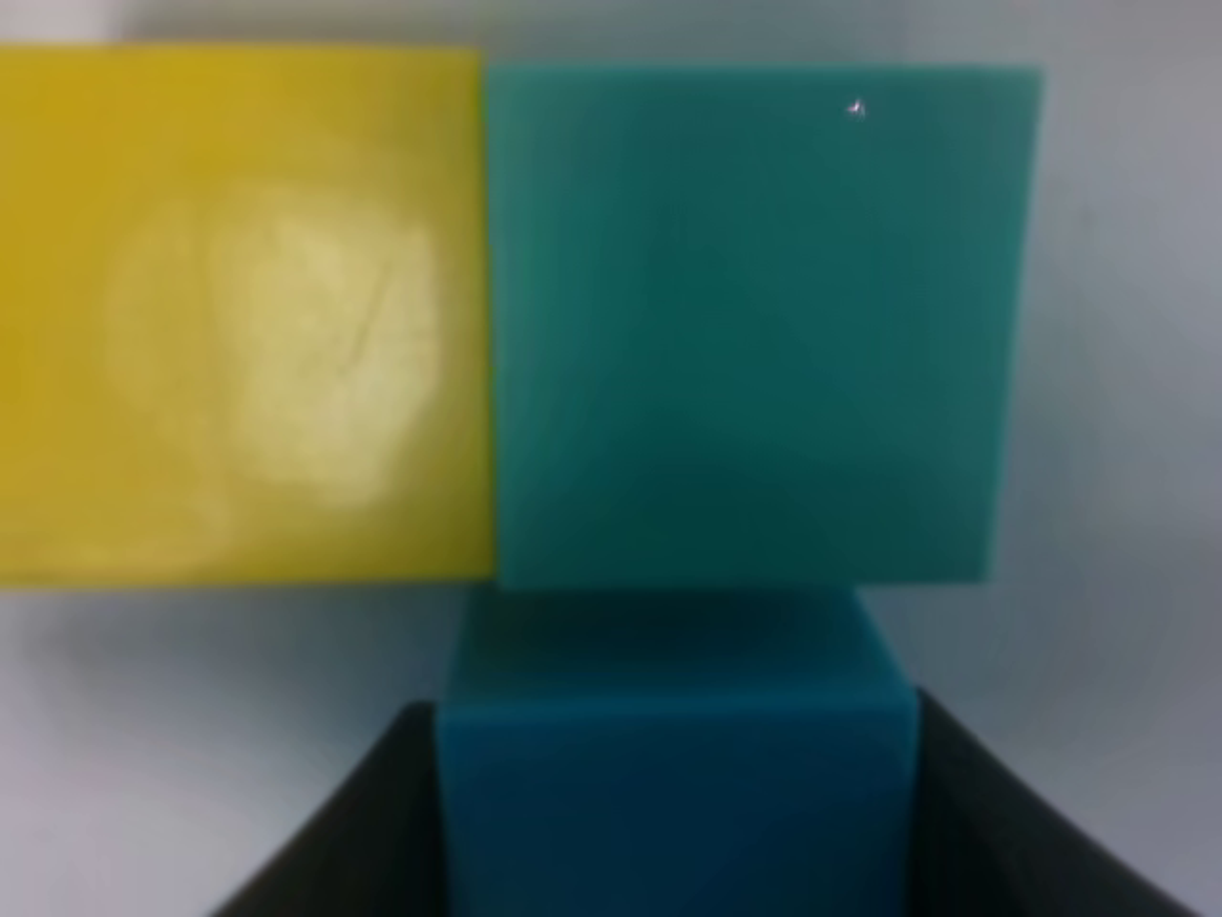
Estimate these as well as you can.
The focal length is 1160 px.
**Question:** Could you tell me the width of the matte teal-green cube at pixel 755,325, in centimetres?
**Answer:** 3.8

**Question:** From the camera, how far is the matte sky-blue cube at pixel 674,755, in centimetres?
**Answer:** 10.0

**Question:** Let me know the depth of the matte yellow cube at pixel 241,316. Report lengths in centimetres.
**Answer:** 8.3

**Question:** What's the spatial distance between the matte sky-blue cube at pixel 674,755 and the matte teal-green cube at pixel 755,325, in centimetres?
**Answer:** 3.9

**Question:** How much distance separates the camera from the matte teal-green cube at pixel 755,325, in centimetres?
**Answer:** 8.4

